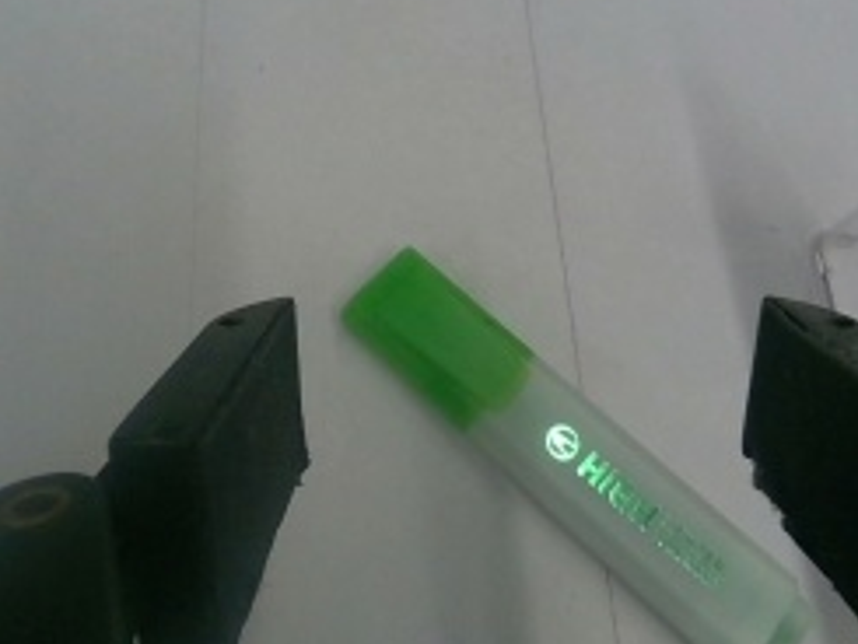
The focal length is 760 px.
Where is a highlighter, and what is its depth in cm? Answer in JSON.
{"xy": [576, 470], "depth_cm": 16.3}
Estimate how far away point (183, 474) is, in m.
0.067
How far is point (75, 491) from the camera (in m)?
0.067
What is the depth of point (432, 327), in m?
0.169
